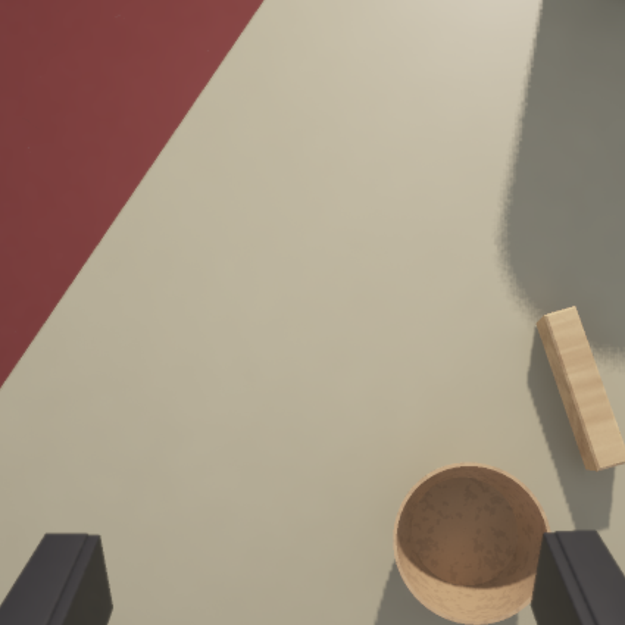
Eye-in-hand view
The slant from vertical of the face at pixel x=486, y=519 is 90 deg.
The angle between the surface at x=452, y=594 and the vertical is 13 deg.
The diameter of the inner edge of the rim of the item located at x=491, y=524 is 4.4 cm.
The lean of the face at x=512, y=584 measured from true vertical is 11 deg.
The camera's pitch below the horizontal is 76 deg.
